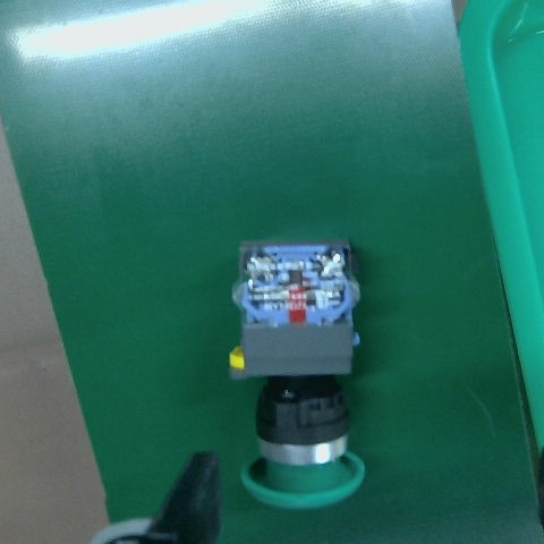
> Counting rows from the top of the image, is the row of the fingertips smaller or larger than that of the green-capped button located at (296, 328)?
The row number is larger for the fingertips.
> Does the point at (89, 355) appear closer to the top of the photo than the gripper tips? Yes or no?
Yes.
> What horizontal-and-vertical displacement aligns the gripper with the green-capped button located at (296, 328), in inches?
Roughly 1.0 inches to the left and 1.7 inches up.
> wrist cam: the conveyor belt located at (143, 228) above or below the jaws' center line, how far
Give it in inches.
Around 2.8 inches up, I think.
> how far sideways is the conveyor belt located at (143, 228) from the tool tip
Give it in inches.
For the conveyor belt located at (143, 228): 2.9 inches to the left.
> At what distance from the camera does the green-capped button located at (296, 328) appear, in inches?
Maybe 6.1 inches.
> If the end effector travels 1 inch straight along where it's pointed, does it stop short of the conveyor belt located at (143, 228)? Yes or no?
no
